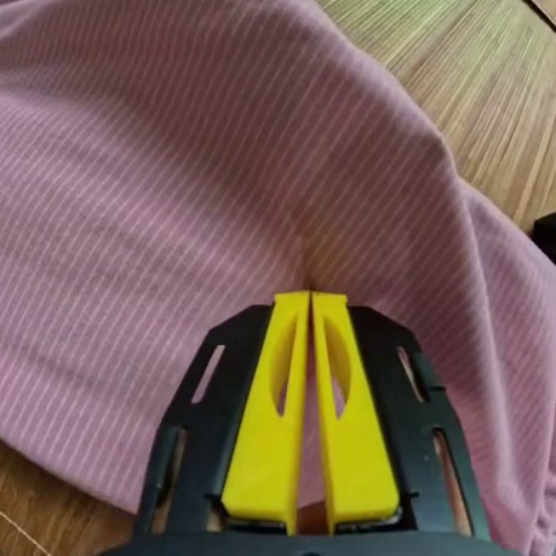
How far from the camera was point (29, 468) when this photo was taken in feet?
0.537

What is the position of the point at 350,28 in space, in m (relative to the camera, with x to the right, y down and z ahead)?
(0.056, -0.220, 0.251)

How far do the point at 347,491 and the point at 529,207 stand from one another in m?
0.331

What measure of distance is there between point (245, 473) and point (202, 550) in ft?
0.067

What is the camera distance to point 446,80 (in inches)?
10.40

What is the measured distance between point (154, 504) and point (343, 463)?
1.62 inches

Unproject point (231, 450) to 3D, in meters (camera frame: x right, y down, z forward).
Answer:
(-0.011, 0.037, 0.068)

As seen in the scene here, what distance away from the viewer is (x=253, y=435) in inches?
2.79

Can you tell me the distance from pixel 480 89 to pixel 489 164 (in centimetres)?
8.7

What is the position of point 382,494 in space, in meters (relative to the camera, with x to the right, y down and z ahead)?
(0.020, 0.042, 0.056)

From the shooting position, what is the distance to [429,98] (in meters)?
0.257

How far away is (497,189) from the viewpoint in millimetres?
261

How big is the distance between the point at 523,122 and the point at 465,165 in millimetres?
122

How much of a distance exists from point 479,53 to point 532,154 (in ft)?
0.404

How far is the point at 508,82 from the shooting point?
284mm

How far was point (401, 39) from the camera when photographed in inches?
10.24

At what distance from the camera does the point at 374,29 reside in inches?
10.07

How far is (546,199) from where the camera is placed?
10.83 inches
